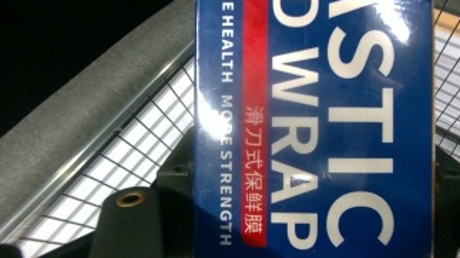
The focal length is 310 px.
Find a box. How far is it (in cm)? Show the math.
Pixel: (316, 123)
Endpoints: (197, 129), (432, 129)
Apparent size = 432 - 197 = 235 px
Physical size ~ 4.9 cm
Depth = focal length * physical size / apparent size = 310 * 4.9 / 235 = 6.5 cm
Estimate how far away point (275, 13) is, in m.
0.065
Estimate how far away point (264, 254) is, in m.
0.064
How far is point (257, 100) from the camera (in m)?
0.064
